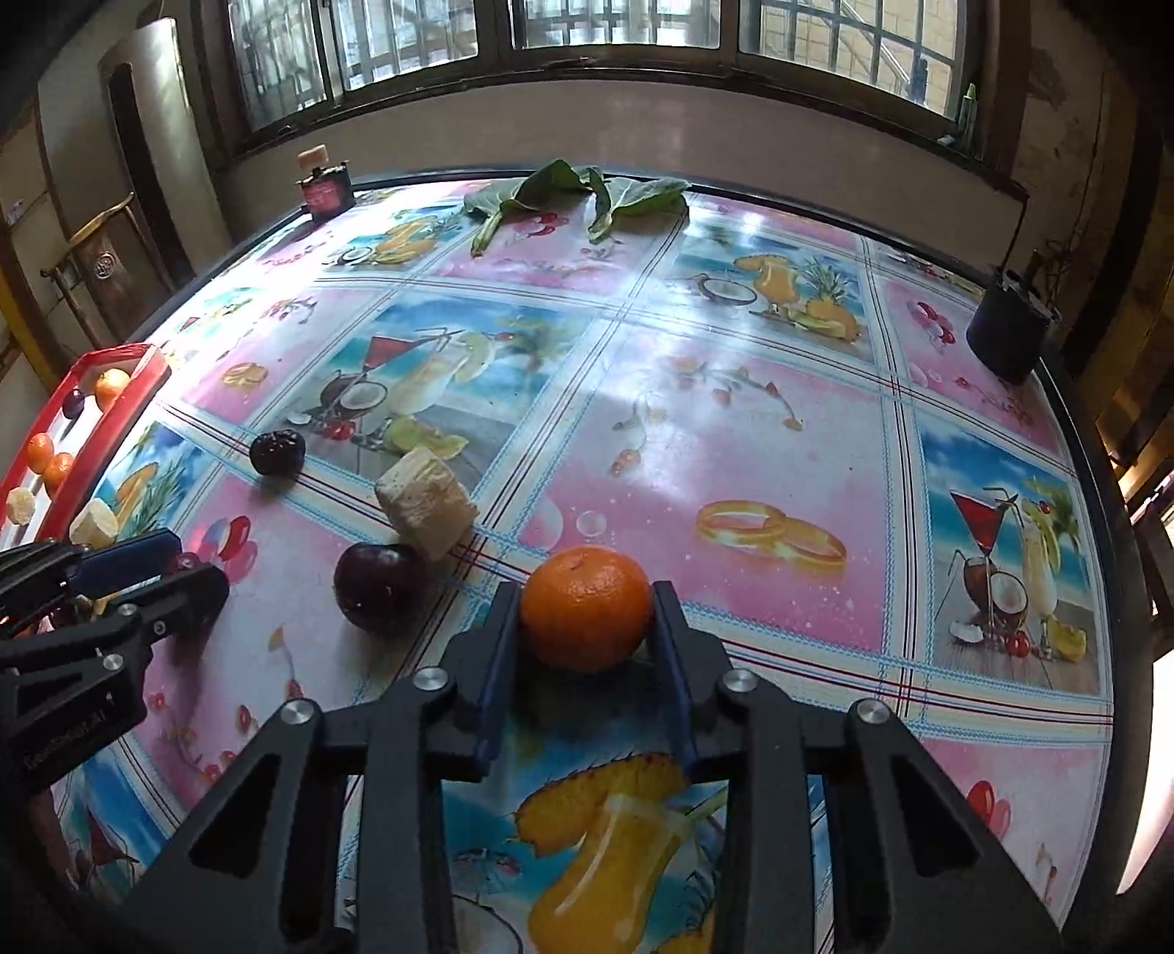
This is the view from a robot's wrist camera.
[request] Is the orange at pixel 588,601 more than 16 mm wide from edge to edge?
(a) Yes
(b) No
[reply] a
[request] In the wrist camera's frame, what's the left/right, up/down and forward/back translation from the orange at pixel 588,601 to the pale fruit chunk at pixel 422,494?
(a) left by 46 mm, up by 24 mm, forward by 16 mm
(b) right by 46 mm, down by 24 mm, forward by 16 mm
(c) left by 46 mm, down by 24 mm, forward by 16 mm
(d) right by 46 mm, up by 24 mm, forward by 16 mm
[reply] a
